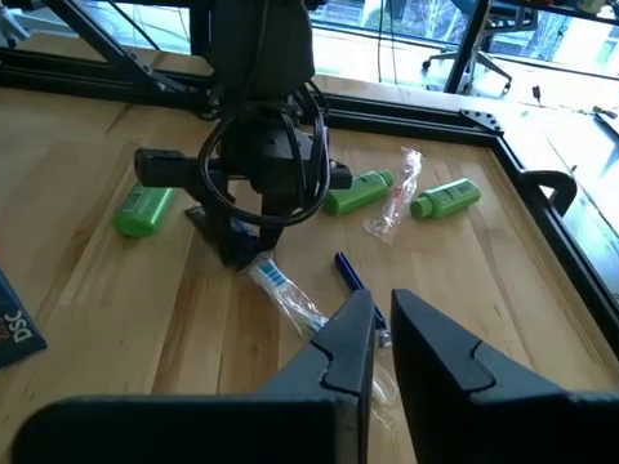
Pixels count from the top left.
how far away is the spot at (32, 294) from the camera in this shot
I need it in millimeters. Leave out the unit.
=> 351
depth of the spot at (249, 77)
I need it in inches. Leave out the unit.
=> 10.1
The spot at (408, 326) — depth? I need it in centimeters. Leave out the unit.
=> 8.4
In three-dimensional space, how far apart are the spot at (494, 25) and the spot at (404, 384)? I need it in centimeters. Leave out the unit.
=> 354.0
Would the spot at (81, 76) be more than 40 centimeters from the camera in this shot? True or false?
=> true
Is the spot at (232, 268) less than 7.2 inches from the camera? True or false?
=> false
